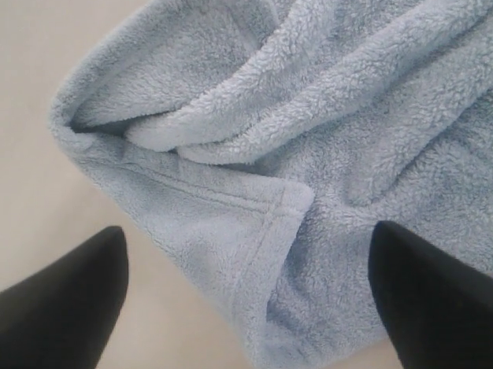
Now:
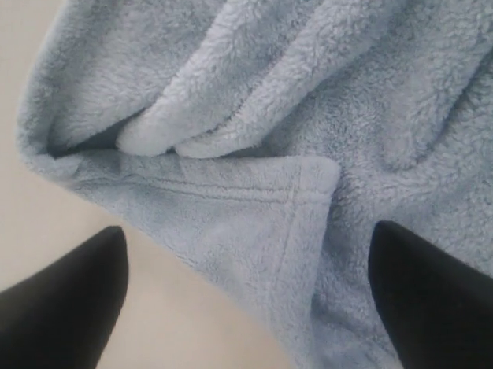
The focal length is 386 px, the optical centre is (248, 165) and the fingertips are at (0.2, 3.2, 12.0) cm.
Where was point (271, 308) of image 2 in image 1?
[236, 292]
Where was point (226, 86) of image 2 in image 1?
[243, 111]
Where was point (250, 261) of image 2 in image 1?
[226, 253]
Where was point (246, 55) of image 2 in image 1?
[264, 92]
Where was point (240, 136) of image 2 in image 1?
[242, 152]
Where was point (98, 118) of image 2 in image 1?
[126, 109]
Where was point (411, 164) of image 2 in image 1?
[367, 203]
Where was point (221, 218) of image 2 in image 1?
[204, 216]
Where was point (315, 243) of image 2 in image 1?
[285, 247]
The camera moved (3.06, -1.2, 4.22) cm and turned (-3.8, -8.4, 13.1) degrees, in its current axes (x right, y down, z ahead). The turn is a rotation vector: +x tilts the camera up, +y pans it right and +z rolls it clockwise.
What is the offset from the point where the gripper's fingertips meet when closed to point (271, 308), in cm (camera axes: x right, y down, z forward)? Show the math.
Match in image 1: (236, 292)
Lens distortion: small
Without the rotation = (236, 292) rotated by (3.8, 8.4, -13.1) degrees = (318, 259)
Parallax in y = 259 - 308 = -49 px
Pixels from centre = 259 - 165 = 94 px
Depth = (focal length * move down - pixels from centre * move ahead) / parallax = (386 * (-1.2) - 94 * 4.22) / (-49) = (-463.2 - 396.68) / (-49) = -859.88 / (-49) = 17.5 cm
Right of the camera = (x - centre x) * depth / focal length = (271 - 248) * 17.5 / 386 = 1.0 cm
Down from the camera = (y - centre y) * depth / focal length = (308 - 165) * 17.5 / 386 = 6.5 cm
From the fingertips = (right, down, depth) - fingertips = (1.0, 6.5, 17.5) - (0.2, 3.2, 12.0) = (0.8, 3.3, 5.5) cm
Between the fingers? no
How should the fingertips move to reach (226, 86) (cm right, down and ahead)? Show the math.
Match in image 1: (243, 111)
Lens distortion: small
Without the rotation = (243, 111) rotated by (3.8, 8.4, -13.1) degrees = (284, 80)
Parallax in x = 284 - 226 = 58 px
Pixels from centre = 284 - 248 = 36 px
Depth = (focal length * move right - pixels from centre * move ahead) / parallax = (386 * 3.06 - 36 * 4.22) / 58 = (1181.16 - 151.92) / 58 = 1029.24 / 58 = 17.7 cm
Right of the camera = (x - centre x) * depth / focal length = (226 - 248) * 17.7 / 386 = -1.0 cm
Down from the camera = (y - centre y) * depth / focal length = (86 - 165) * 17.7 / 386 = -3.6 cm
From the fingertips = (right, down, depth) - fingertips = (-1.0, -3.6, 17.7) - (0.2, 3.2, 12.0) = (-1.2, -6.8, 5.7) cm
Between the fingers? no
